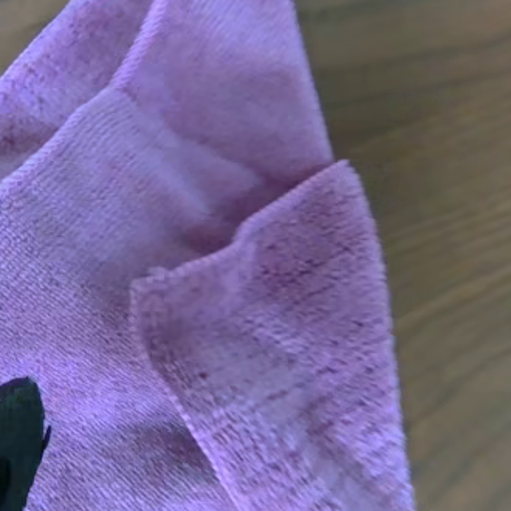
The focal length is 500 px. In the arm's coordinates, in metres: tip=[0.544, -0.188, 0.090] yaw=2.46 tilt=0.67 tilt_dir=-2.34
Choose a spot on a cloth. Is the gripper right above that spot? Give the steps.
Cloth: at (113, 248)
Where the gripper would land: (271, 405)
Offset right in the picture ≈ -0.049 m
Offset up in the picture ≈ 0.046 m
Picture right, in the arm's axes = (cos(yaw), sin(yaw)) = (cos(2.46), sin(2.46)) = (-0.777, 0.630)
Picture up, in the arm's axes = (-sin(yaw), cos(yaw)) = (-0.630, -0.777)
Move = offset right · picture right + offset up · picture up = -0.049 · (-0.777, 0.630) + 0.046 · (-0.630, -0.777) = (0.009, -0.067) m
New position = tip + move = (0.544, -0.188) + (0.009, -0.067) = (0.553, -0.255) m
Length of the move = √(0.009² + (-0.067)²) = 0.068 m
Lined up (within 0.02 m)? 0.068 ≥ 0.02, so no
